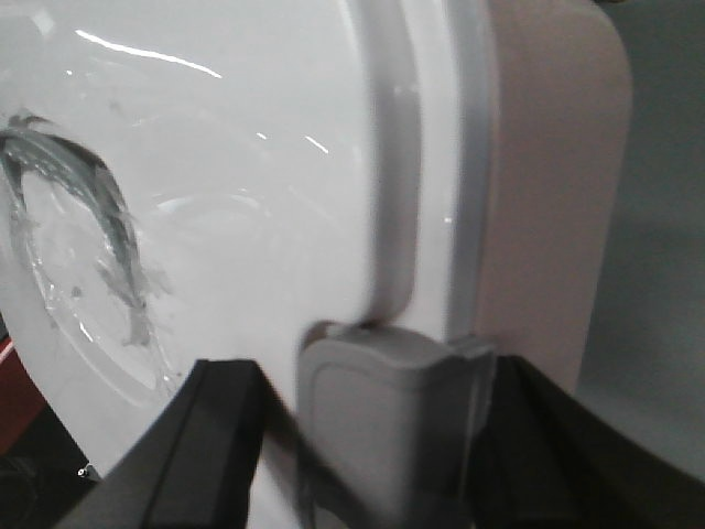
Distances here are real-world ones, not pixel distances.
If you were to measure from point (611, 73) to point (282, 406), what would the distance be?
0.086 meters

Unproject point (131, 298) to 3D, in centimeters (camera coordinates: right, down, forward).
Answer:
(-6.4, 1.5, 15.9)

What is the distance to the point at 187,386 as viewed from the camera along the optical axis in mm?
99

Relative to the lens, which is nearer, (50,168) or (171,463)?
(171,463)

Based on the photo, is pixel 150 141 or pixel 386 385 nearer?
pixel 386 385

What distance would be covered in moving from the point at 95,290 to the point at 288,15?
130mm

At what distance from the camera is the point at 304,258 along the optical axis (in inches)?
3.79

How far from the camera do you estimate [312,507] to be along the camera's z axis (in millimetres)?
111

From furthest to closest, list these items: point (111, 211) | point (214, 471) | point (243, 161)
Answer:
point (111, 211)
point (243, 161)
point (214, 471)

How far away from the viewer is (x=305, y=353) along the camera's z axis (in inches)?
3.78

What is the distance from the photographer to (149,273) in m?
0.145

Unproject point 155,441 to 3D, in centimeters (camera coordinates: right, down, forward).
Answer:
(-3.0, 3.0, 8.3)

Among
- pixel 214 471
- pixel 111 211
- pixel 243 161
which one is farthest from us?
pixel 111 211

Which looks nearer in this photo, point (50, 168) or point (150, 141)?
point (150, 141)

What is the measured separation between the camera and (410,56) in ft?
0.260

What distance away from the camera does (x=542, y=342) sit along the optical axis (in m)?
0.107

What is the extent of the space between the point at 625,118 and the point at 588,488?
0.062m

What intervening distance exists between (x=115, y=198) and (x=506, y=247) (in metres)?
0.107

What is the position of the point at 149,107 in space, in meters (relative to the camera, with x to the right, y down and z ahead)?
(-0.044, -0.030, 0.119)

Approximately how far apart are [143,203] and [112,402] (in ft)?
0.368

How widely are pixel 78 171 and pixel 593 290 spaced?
5.28 inches

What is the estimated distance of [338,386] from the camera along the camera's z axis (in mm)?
91

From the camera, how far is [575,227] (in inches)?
3.93
